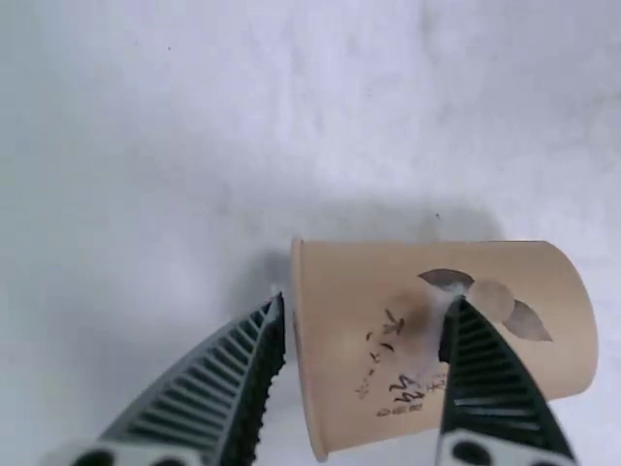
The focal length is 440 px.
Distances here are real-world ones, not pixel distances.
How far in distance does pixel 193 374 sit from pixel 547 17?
0.158 m

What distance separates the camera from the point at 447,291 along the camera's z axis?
12.3 centimetres

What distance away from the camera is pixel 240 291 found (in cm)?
19.0

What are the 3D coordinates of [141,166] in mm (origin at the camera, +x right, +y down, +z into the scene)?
(-69, -27, 180)

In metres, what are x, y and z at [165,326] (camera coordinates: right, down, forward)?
(-0.065, 0.042, 0.198)

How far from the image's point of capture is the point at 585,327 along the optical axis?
0.458ft

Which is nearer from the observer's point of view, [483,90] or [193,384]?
[193,384]

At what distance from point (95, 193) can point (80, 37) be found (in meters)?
0.061

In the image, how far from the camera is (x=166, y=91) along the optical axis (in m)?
0.170

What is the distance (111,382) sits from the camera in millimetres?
210

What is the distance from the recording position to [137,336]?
0.201 metres

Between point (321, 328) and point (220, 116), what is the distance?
9.8 centimetres

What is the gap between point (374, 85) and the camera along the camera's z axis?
6.36 inches

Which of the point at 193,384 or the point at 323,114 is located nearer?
the point at 193,384

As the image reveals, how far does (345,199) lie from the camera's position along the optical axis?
175 mm

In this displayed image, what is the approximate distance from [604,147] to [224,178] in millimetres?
142

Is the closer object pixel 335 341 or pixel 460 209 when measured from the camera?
pixel 335 341

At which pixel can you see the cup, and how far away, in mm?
(505, 321), 126 mm
